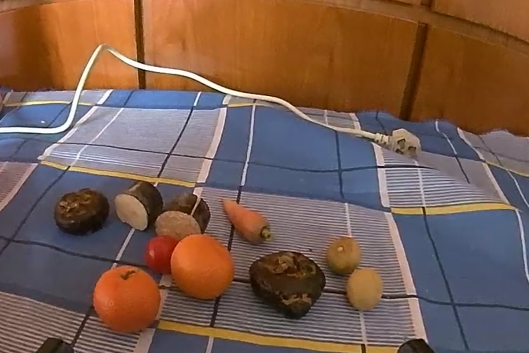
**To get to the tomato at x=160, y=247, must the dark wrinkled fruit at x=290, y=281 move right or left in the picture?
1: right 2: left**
2

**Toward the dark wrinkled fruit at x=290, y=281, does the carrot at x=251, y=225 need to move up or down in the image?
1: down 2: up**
1

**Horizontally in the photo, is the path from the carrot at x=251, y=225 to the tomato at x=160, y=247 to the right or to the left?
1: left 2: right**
1

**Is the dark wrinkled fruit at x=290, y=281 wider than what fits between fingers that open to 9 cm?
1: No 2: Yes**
1

